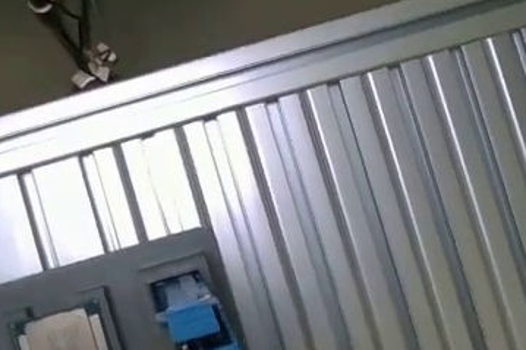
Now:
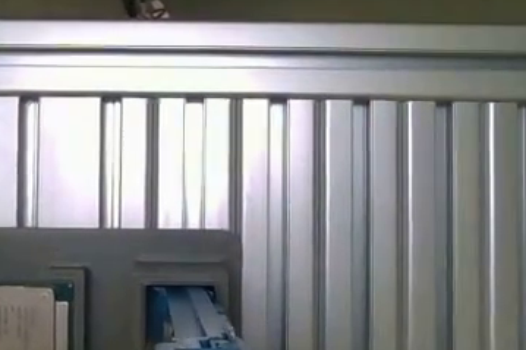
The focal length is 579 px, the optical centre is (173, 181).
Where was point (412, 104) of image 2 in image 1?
[310, 92]
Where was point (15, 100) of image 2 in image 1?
[13, 177]
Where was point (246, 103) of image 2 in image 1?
[186, 127]
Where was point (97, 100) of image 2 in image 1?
[75, 158]
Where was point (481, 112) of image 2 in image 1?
[363, 81]
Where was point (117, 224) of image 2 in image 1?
[118, 246]
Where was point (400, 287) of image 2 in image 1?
[341, 230]
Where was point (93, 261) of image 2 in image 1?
[107, 279]
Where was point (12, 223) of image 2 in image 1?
[39, 268]
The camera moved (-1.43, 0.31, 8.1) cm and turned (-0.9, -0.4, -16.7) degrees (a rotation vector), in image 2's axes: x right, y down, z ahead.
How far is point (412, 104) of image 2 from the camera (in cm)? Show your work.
In image 1: (310, 92)
Lens distortion: small
Corrected for the turn = (310, 92) rotated by (0.9, 0.4, 16.7) degrees = (336, 127)
Parallax in x = 336 − 412 = -76 px
Pixels from centre = 336 − 173 = 163 px
Depth = (focal length × move right − pixels from centre × move ahead) ÷ parallax = (579 × (-1.43) − 163 × 8.1) ÷ (-76) = (-827.97 − 1320.3) ÷ (-76) = -2148.27 ÷ (-76) = 28.3 cm
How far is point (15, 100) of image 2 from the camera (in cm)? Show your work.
In image 1: (13, 177)
Lens distortion: small
Corrected for the turn = (13, 177) rotated by (0.9, 0.4, 16.7) degrees = (26, 123)
Parallax in y = 123 − 100 = 23 px
Pixels from centre = 123 − 181 = -58 px
Depth = (focal length × move down − pixels from centre × move ahead) ÷ parallax = (579 × 0.31 − (-58) × 8.1) ÷ 23 = (179.49 − (-469.8)) ÷ 23 = 649.29 ÷ 23 = 28.2 cm
